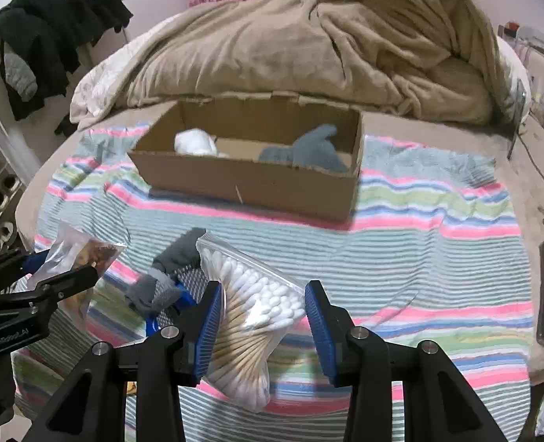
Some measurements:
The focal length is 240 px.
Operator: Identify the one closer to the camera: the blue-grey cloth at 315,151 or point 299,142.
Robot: The blue-grey cloth at 315,151.
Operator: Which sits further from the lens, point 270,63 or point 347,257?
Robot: Point 270,63.
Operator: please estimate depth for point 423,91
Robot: 35.8 cm.
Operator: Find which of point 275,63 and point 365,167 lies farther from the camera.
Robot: Point 275,63.
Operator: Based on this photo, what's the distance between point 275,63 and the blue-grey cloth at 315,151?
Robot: 31.5 cm.
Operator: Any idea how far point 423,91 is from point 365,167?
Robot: 27.1 cm.
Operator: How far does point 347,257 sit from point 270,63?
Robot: 41.0 cm.
